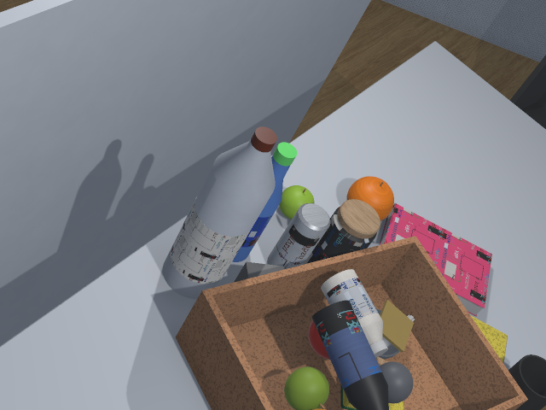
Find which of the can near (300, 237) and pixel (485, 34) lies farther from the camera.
Pixel (485, 34).
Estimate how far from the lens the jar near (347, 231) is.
Around 1.31 m.
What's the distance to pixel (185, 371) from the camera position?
Around 1.21 m.
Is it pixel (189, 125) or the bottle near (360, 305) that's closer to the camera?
The bottle near (360, 305).
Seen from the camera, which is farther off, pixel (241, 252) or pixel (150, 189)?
Pixel (150, 189).
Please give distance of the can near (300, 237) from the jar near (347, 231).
Around 0.07 m.
